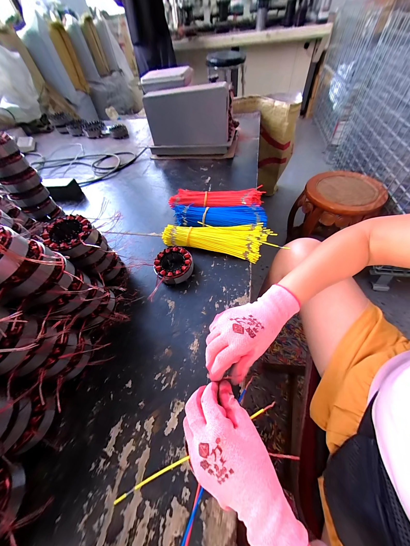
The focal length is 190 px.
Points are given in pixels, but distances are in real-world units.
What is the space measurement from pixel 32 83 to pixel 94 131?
27.88 inches

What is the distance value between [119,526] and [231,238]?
488mm

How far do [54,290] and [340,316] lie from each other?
1.759ft

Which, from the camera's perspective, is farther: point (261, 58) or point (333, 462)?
point (261, 58)

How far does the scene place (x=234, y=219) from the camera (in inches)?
19.26

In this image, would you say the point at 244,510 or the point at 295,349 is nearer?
the point at 244,510

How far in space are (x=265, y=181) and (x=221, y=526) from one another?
146.2 centimetres

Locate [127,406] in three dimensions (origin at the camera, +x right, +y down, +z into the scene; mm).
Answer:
(-128, 220, 317)

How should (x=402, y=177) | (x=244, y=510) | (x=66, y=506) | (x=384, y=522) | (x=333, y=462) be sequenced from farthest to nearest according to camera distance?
(x=402, y=177)
(x=333, y=462)
(x=66, y=506)
(x=384, y=522)
(x=244, y=510)

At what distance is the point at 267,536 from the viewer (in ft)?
0.568

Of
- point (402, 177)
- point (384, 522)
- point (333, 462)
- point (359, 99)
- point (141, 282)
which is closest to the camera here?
point (384, 522)

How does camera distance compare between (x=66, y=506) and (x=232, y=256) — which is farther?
(x=232, y=256)

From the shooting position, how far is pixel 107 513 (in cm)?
24.9

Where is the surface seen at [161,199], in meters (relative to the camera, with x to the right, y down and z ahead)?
(-0.148, -0.251, 0.654)

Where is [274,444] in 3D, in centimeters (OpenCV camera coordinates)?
(24.2, 59.9, 67.1)

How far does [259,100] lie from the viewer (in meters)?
0.975

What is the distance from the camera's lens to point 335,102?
145.3 cm

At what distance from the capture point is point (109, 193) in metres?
0.683

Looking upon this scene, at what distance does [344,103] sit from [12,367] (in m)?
2.101

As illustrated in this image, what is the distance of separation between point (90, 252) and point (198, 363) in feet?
0.949

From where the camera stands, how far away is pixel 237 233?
1.523 feet

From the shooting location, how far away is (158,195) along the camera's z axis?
670mm

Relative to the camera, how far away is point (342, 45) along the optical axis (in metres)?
1.287
